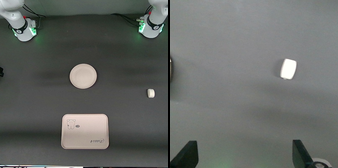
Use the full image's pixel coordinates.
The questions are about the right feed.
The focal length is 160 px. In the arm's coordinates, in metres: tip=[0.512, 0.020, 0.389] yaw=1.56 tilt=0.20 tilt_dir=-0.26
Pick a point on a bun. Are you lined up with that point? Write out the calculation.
Bun: at (288, 69)
Spot straight below the gripper: (258, 75)
Offset right in the picture ~ 0.096 m
Offset up in the picture ~ 0.023 m
Picture right, in the arm's axes = (cos(yaw), sin(yaw)) = (cos(1.56), sin(1.56)) = (0.011, 1.000)
Picture up, in the arm's axes = (-sin(yaw), cos(yaw)) = (-1.000, 0.011)
Move = offset right * picture right + offset up * picture up = 0.096 * (0.011, 1.000) + 0.023 * (-1.000, 0.011) = (-0.022, 0.096) m
New position = tip + move = (0.512, 0.020) + (-0.022, 0.096) = (0.490, 0.116) m
Length of the move = sqrt((-0.022)**2 + 0.096**2) = 0.098 m
Lined up (within 0.02 m)? 0.098 >= 0.02, so no
